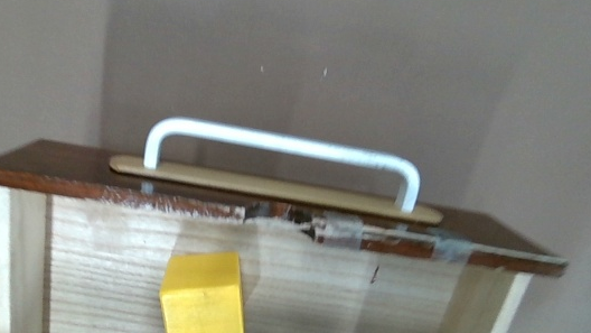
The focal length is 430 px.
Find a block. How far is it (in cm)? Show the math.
Pixel: (203, 303)
Endpoints: (162, 306), (243, 301)
Size in the image = sqrt((243 - 162)**2 + (306 - 301)**2) = 81 px
True size ~ 5.0 cm
Distance from the camera = focal length * true size / size in the image = 430 * 5.0 / 81 = 26.5 cm
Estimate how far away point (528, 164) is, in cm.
41.1
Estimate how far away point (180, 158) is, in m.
0.407
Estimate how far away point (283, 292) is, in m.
0.319
